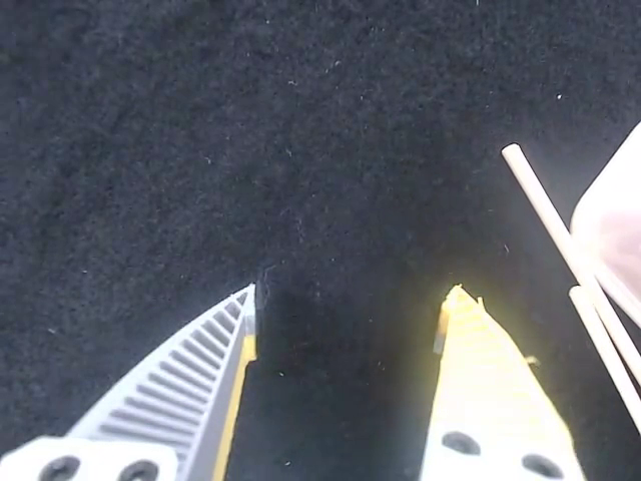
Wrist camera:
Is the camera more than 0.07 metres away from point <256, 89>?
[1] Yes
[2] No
1
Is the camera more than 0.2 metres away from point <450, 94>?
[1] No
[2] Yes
1
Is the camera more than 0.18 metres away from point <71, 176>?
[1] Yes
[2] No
2
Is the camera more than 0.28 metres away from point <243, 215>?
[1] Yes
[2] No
2
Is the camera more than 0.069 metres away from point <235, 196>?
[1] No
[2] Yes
2
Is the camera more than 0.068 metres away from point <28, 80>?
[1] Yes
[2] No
1
